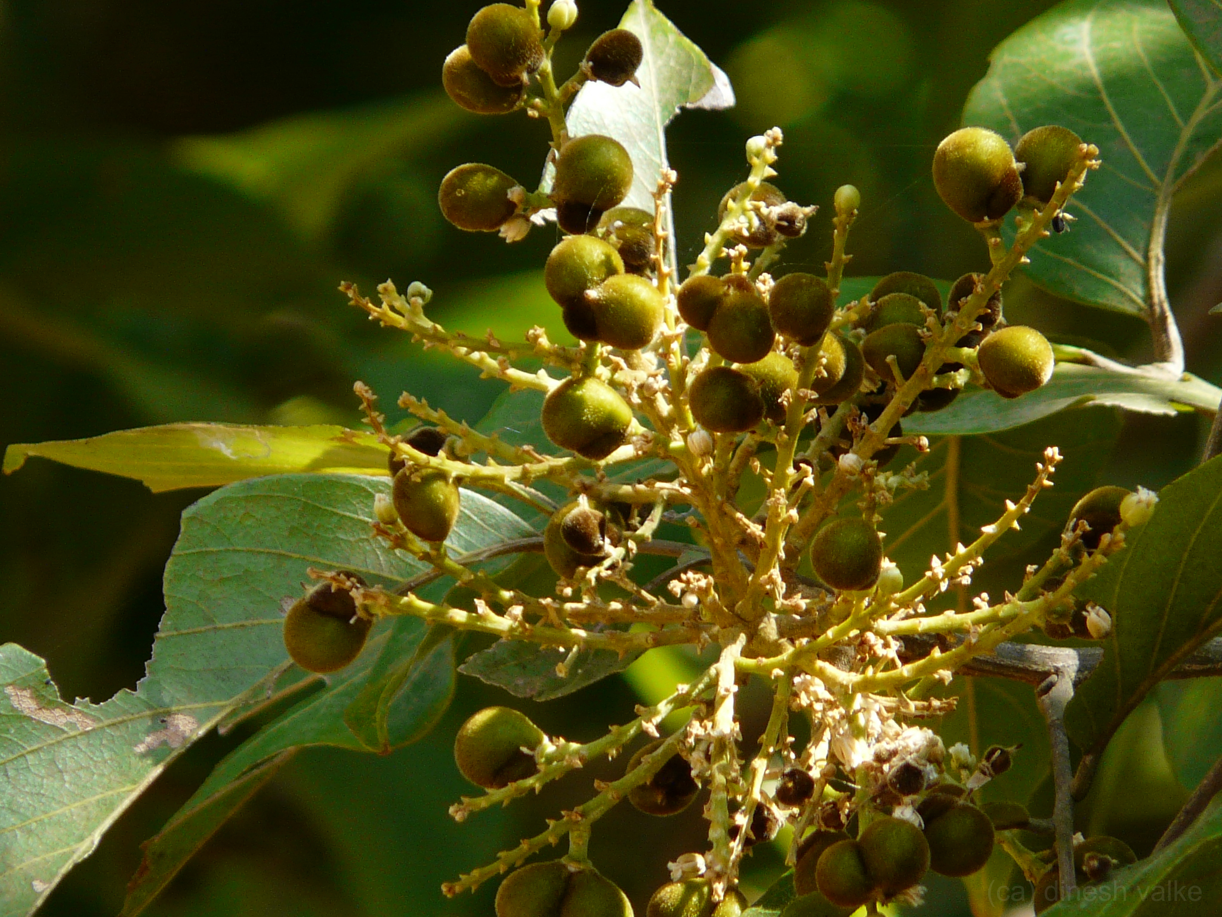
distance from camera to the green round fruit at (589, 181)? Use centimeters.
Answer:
32 cm
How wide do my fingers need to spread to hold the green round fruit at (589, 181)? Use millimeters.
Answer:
12 mm
